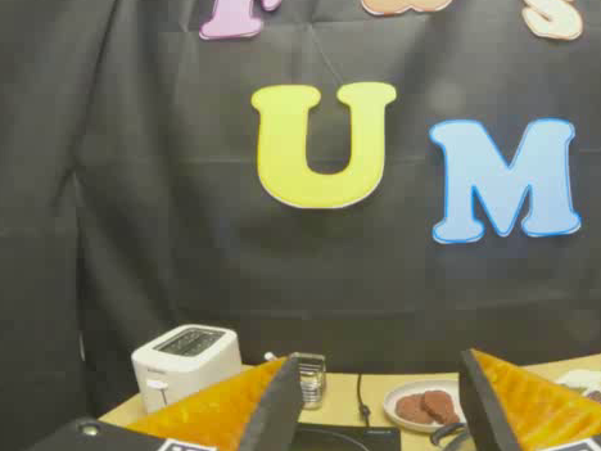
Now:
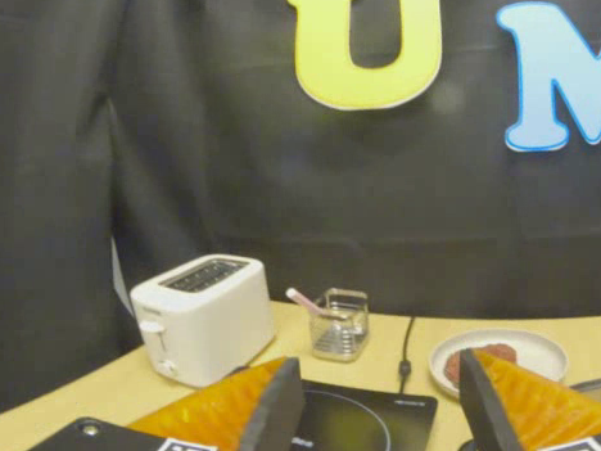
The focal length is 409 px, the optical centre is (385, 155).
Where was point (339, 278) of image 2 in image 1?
[296, 344]
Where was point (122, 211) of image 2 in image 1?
[88, 279]
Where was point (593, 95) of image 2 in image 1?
[505, 198]
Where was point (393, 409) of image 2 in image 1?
[366, 437]
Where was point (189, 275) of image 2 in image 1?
[174, 341]
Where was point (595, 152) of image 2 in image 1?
[505, 242]
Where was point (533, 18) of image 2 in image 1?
[460, 134]
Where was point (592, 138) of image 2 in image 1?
[503, 231]
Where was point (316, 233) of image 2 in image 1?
[271, 307]
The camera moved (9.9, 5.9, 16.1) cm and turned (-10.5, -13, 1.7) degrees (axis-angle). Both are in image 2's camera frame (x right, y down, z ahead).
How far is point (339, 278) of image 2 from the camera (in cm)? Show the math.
Match in image 1: (296, 344)
Lens distortion: too large to triangulate
Depth by eye ≈ 84.8 cm
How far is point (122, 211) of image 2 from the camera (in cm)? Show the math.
Match in image 1: (88, 279)
Lens distortion: too large to triangulate
Depth by eye ≈ 90.6 cm
